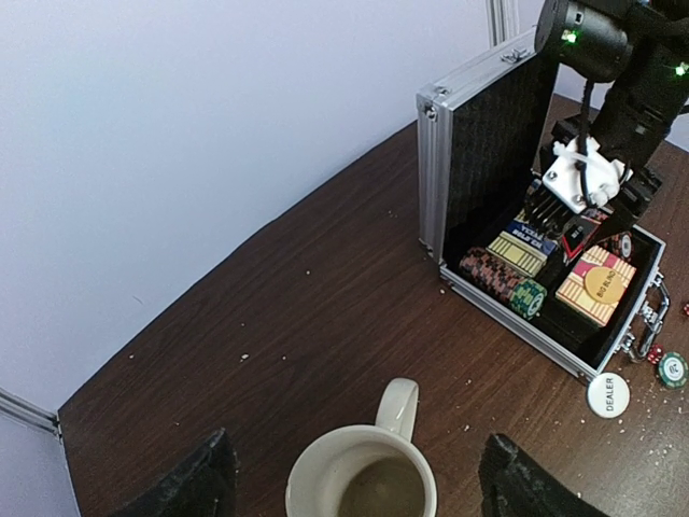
If this image were shown on a transparent display and viewed from its front, is the cream ceramic mug @ <331, 462> to the left or right of the red die @ <657, 352>? Answer in JSON.
=> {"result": "left"}
Does nudging the cream ceramic mug @ <331, 462> toward the right edge of the picture mean closing in on the red die @ <657, 352> sideways? Answer in JSON.
=> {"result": "yes"}
